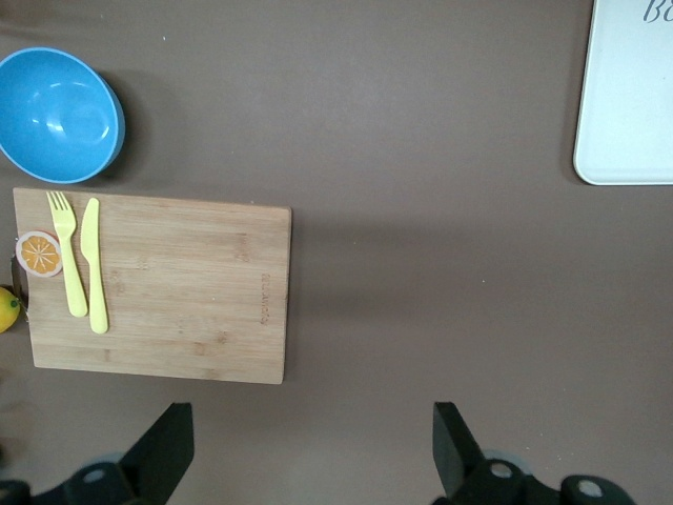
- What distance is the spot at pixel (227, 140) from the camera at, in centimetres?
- Around 48.0 centimetres
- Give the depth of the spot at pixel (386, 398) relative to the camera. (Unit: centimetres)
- Around 56.8 centimetres
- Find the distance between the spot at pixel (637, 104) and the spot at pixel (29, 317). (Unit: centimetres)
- Around 79.2 centimetres
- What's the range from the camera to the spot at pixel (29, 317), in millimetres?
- Around 516 millimetres
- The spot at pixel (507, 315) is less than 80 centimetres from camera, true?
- Yep
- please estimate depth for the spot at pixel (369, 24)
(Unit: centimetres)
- Around 45.3 centimetres
